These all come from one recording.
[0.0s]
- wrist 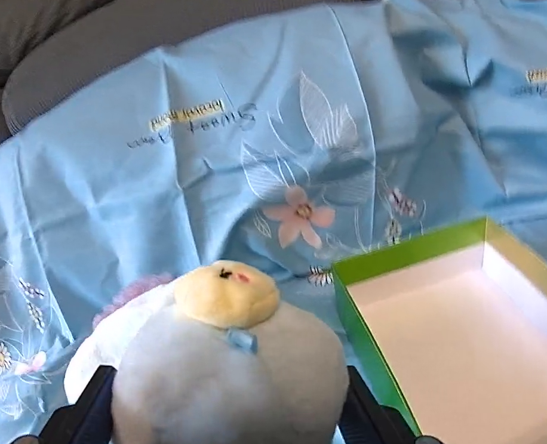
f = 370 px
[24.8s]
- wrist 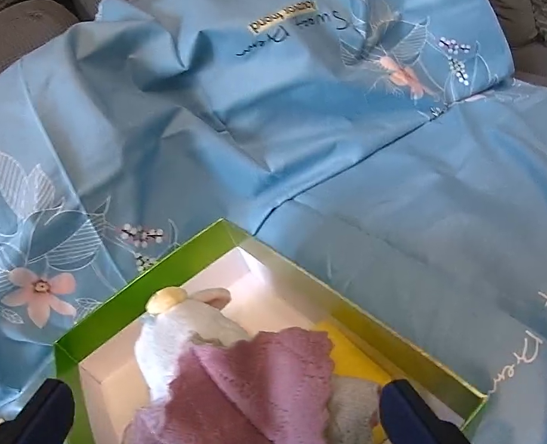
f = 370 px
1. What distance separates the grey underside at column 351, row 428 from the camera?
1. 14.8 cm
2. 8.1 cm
1
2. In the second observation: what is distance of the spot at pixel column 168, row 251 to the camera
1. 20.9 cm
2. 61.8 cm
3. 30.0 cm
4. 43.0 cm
4
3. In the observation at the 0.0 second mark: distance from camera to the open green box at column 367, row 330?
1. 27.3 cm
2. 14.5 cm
1
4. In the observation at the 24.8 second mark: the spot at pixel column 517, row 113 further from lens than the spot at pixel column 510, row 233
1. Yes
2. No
1
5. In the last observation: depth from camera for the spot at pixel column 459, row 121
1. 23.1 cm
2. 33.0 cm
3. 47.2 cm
3
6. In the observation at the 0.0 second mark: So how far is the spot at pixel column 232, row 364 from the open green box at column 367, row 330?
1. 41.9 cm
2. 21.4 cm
2
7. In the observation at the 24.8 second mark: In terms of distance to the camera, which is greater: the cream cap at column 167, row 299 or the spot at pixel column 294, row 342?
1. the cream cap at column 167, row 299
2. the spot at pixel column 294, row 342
1
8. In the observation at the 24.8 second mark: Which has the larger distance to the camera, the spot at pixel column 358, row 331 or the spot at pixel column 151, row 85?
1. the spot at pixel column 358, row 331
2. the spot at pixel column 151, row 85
2
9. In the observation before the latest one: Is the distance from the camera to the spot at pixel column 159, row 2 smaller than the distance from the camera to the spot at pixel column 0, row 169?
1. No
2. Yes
1
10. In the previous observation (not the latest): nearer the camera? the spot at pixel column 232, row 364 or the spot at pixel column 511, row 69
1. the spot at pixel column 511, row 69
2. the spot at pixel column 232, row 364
2
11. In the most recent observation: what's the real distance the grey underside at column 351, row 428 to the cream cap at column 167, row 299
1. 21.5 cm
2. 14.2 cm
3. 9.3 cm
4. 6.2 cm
2
